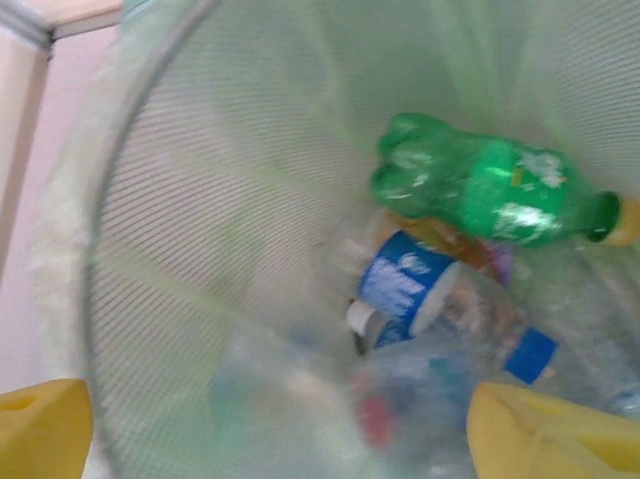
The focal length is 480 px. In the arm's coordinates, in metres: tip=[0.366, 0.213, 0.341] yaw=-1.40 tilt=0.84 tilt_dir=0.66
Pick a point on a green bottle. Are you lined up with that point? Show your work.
Green bottle: pixel (500, 189)
Spot straight below the gripper: (460, 371)
Offset right in the picture ≈ 0.038 m
Offset up in the picture ≈ 0.096 m
Picture right, in the arm's axes = (cos(yaw), sin(yaw)) = (cos(-1.40), sin(-1.40)) = (0.170, -0.985)
Picture up, in the arm's axes = (-sin(yaw), cos(yaw)) = (0.985, 0.170)
Move = offset right * picture right + offset up * picture up = 0.038 * (0.170, -0.985) + 0.096 * (0.985, 0.170) = (0.101, -0.021) m
Goal = tip + move = (0.366, 0.213) + (0.101, -0.021) = (0.467, 0.192) m
Distance to move = sqrt(0.101^2 + (-0.021)^2) = 0.103 m
Lined up (within 0.02 m)? 0.103 >= 0.02, so no
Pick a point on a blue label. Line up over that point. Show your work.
Blue label: pixel (405, 270)
Spot straight below the gripper: (460, 371)
Offset right in the picture ≈ -0.022 m
Offset up in the picture ≈ 0.062 m
Picture right, in the arm's axes = (cos(yaw), sin(yaw)) = (cos(-1.40), sin(-1.40)) = (0.170, -0.985)
Picture up, in the arm's axes = (-sin(yaw), cos(yaw)) = (0.985, 0.170)
Move = offset right * picture right + offset up * picture up = -0.022 * (0.170, -0.985) + 0.062 * (0.985, 0.170) = (0.057, 0.032) m
Goal = tip + move = (0.366, 0.213) + (0.057, 0.032) = (0.423, 0.245) m
Distance to move = sqrt(0.057^2 + 0.032^2) = 0.065 m
Lined up already (within 0.02 m)? 0.065 >= 0.02, so no
